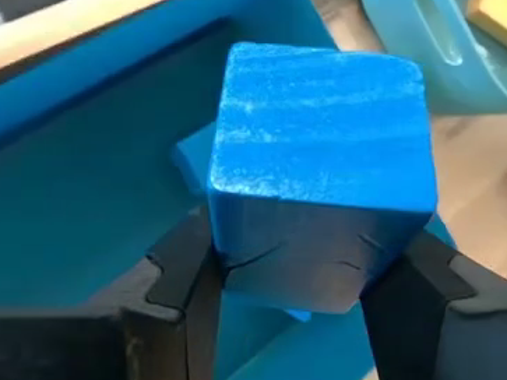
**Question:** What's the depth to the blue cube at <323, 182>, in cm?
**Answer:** Approx. 6.3 cm.

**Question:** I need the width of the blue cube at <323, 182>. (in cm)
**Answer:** Approx. 3.2 cm.

